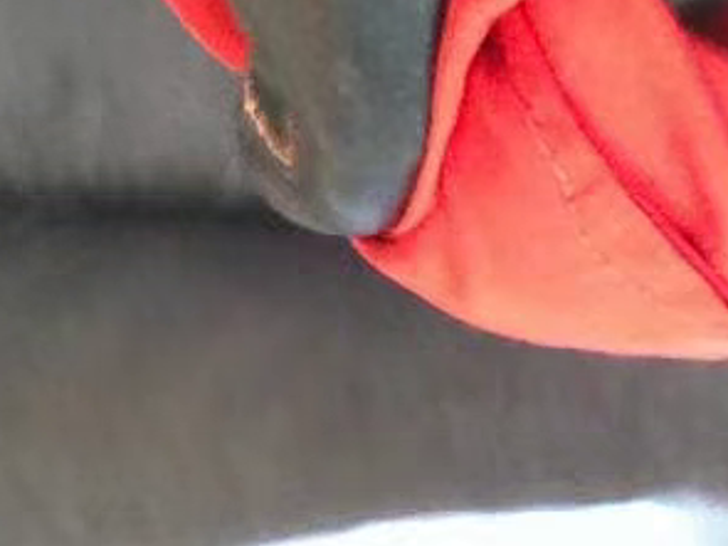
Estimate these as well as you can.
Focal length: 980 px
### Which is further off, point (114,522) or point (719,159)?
Point (114,522)

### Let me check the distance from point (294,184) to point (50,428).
493 mm

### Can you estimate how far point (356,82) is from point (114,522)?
539 mm

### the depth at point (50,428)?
536 mm

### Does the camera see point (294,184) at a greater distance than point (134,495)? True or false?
False

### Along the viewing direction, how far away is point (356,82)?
63 mm

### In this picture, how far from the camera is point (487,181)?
72 mm

